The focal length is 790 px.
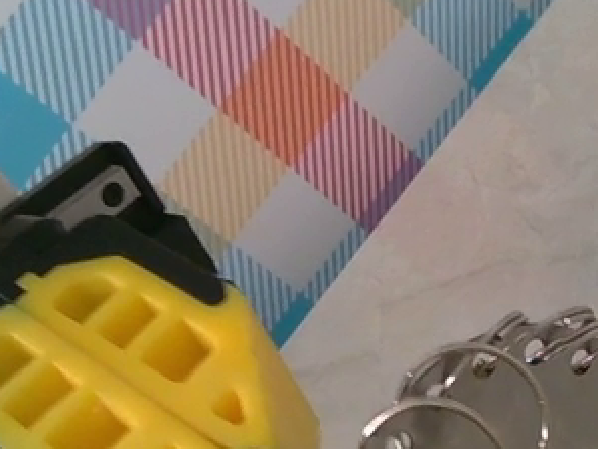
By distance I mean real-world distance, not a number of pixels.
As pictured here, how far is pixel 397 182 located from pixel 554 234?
27.6 centimetres

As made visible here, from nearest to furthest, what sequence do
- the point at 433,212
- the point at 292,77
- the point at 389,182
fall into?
the point at 433,212, the point at 292,77, the point at 389,182

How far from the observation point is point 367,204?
2.507ft

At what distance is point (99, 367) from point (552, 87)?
1.814 feet

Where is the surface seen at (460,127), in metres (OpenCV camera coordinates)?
(0.141, -0.084, 0.691)

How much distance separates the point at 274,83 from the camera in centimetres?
70.8

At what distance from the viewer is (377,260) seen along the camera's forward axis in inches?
26.04

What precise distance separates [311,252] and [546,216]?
28.2cm

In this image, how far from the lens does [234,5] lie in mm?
683

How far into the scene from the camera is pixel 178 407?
0.120 m

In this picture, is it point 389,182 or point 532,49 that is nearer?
point 532,49

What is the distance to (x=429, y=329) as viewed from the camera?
1.798ft

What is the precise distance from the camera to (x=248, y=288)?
2.447ft

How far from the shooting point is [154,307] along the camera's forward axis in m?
0.137

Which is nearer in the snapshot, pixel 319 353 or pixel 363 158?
pixel 319 353

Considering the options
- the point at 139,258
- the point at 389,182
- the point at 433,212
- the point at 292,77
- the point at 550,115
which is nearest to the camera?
the point at 139,258

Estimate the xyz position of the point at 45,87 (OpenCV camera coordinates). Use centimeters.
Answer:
(-20.6, -11.1, 65.3)

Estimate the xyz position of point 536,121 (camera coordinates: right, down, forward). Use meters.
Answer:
(0.182, -0.079, 0.602)

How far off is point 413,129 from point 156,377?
660 millimetres

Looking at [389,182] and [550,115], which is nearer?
[550,115]

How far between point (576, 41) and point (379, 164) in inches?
8.44

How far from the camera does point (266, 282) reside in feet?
2.462

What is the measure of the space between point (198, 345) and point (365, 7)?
630 mm
